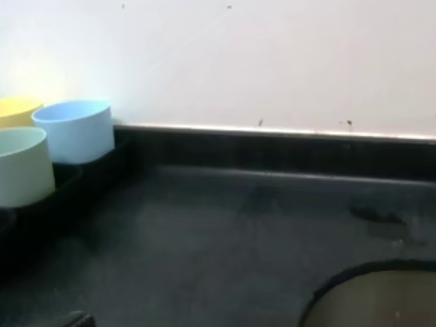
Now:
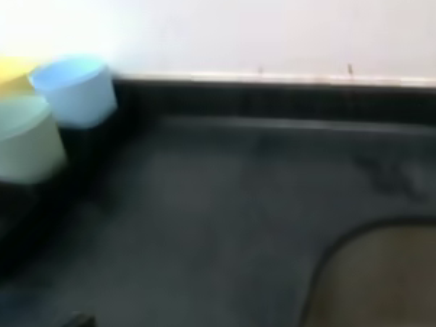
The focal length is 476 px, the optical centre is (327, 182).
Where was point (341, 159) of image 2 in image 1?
[337, 207]
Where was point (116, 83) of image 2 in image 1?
[117, 128]
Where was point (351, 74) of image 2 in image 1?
[350, 129]
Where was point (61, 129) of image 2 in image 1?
[54, 163]
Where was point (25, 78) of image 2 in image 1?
[27, 115]
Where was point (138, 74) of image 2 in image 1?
[139, 122]
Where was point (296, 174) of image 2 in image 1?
[290, 218]
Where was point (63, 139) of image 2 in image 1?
[54, 172]
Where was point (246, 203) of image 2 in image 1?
[237, 243]
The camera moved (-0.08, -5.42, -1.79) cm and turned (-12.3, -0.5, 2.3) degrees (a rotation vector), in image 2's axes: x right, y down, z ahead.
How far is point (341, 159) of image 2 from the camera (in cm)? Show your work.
In image 1: (337, 207)
Lens distortion: small
Corrected for the turn = (337, 207) rotated by (12.3, 0.5, -2.3) degrees = (340, 104)
Shift in y = 104 - 159 = -55 px
Pixels from centre = 104 - 182 = -78 px
Depth = (focal length * move down - pixels from centre * move ahead) / shift = (476 * (-5.42) - (-78) * (-1.79)) / (-55) = (-2579.92 - 139.62) / (-55) = -2719.54 / (-55) = 49.4 cm
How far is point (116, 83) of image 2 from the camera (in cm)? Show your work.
In image 1: (117, 128)
Lens distortion: small
Corrected for the turn = (117, 128) rotated by (12.3, 0.5, -2.3) degrees = (108, 30)
Shift in y = 30 - 83 = -53 px
Pixels from centre = 30 - 182 = -152 px
Depth = (focal length * move down - pixels from centre * move ahead) / shift = (476 * (-5.42) - (-152) * (-1.79)) / (-53) = (-2579.92 - 272.08) / (-53) = -2852 / (-53) = 53.8 cm
